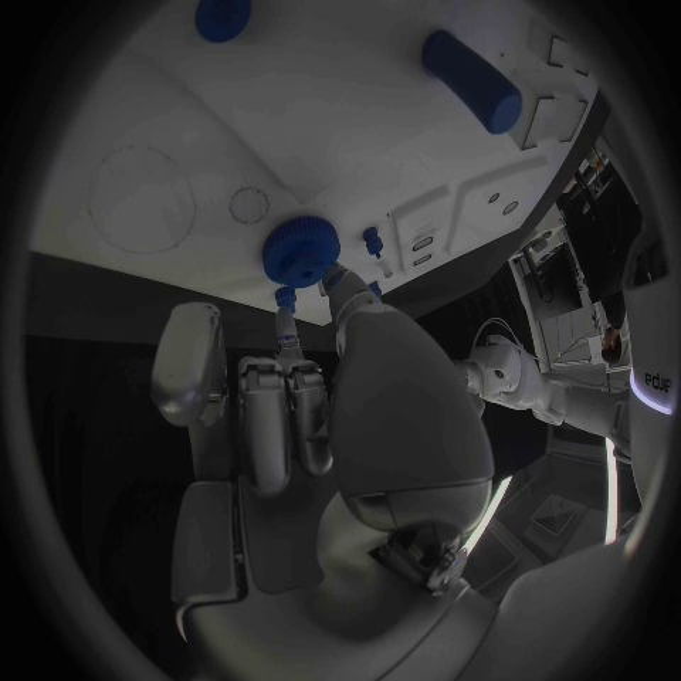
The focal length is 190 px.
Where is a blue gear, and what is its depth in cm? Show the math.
Location: (298, 251)
Opposite edges: (264, 264), (338, 240)
Size in the image = √((338 - 264)² + (264 - 240)²) = 78 px
Actual size ≈ 5.4 cm
Depth = focal length · actual size / size in the image = 190 · 5.4 / 78 = 13.2 cm
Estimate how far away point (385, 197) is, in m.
0.122
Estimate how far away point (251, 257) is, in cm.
13.1
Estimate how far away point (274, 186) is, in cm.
8.9
